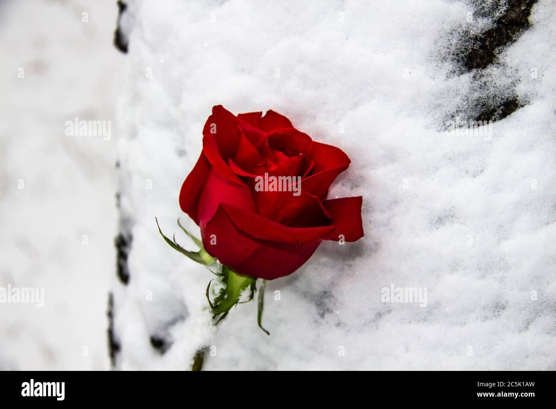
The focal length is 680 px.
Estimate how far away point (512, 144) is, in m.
0.265
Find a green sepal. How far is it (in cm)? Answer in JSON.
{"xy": [190, 255], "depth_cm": 25.7}
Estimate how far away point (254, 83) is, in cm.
28.4
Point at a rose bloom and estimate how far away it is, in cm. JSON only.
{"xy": [271, 208], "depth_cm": 23.0}
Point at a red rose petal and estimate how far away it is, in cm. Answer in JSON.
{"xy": [194, 187], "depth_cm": 24.4}
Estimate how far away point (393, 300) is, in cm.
27.8
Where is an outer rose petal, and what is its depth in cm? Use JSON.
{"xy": [257, 247], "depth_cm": 23.2}
